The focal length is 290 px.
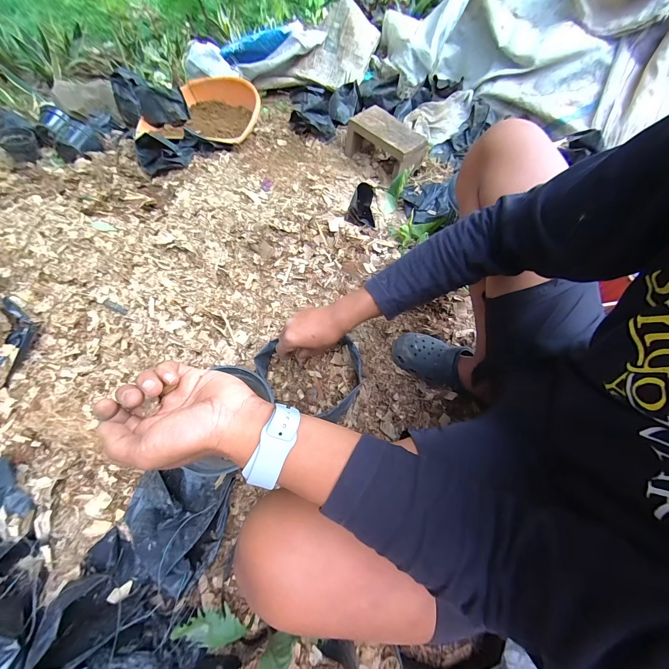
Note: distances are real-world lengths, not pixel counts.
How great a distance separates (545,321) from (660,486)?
0.934 ft

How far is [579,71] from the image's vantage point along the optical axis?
2.761 feet

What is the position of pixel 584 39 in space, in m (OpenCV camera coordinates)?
(0.731, -0.863, 0.843)

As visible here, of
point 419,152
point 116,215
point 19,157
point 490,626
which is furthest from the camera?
point 19,157

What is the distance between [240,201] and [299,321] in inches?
24.01

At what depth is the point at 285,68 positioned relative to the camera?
1.264m

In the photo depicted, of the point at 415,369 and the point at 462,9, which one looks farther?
the point at 462,9

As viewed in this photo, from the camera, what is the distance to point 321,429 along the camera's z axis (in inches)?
9.91

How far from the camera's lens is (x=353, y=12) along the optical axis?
1140mm

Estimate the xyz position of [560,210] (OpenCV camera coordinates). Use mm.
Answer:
(224, -123, 285)

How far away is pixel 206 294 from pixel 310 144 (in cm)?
74.5

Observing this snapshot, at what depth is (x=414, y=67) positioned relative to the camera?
3.554ft

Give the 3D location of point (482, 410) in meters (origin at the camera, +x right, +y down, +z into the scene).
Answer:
(0.324, 0.167, 0.630)

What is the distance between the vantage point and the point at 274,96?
1.327 metres

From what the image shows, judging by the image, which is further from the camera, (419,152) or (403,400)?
(419,152)

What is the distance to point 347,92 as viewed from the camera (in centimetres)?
106.0

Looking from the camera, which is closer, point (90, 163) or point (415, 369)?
point (415, 369)

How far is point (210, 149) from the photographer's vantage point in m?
0.981

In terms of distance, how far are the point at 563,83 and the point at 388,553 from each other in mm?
1292

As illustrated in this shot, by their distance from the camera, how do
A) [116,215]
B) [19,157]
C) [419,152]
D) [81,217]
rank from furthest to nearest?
1. [19,157]
2. [419,152]
3. [116,215]
4. [81,217]

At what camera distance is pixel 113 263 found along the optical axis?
622 millimetres

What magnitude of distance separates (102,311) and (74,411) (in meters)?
0.213

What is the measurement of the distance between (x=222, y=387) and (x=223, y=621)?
0.306m
